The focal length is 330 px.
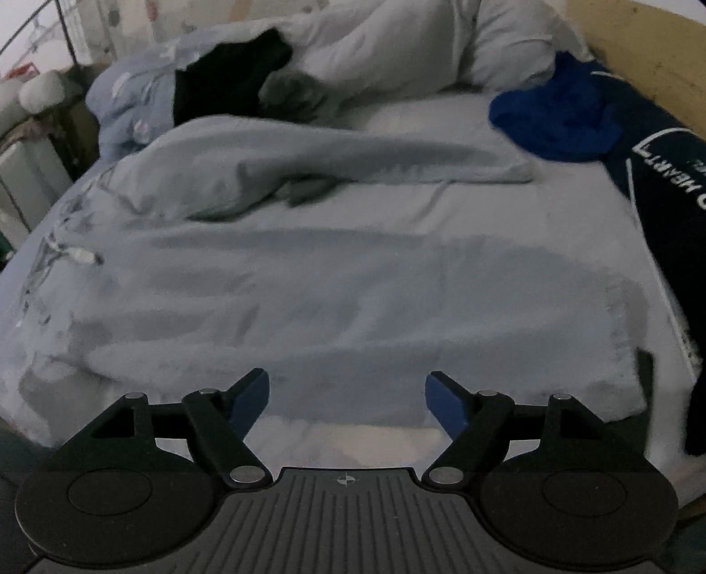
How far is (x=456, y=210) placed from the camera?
44.8cm

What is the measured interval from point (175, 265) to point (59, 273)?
0.331 meters

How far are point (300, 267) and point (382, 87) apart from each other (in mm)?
567

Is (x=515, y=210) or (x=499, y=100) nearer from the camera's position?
(x=515, y=210)

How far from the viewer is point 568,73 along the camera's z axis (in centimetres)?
59.9

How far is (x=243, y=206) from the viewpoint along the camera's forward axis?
50.0cm

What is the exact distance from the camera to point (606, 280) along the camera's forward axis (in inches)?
13.08

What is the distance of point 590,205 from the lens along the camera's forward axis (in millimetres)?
426

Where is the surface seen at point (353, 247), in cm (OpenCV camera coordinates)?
(0.1, -4.8, 41.2)

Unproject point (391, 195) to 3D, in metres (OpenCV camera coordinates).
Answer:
(0.056, -0.136, 0.485)

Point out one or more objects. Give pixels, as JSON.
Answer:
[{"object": "dark garment", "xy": [667, 182]}]

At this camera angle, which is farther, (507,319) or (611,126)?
(611,126)

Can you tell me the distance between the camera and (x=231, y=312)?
1.207ft

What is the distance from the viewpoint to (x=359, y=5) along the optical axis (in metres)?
0.735

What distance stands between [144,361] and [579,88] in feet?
3.295

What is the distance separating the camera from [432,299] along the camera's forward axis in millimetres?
353

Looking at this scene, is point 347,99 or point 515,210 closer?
point 515,210

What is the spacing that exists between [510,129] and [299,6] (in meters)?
0.998
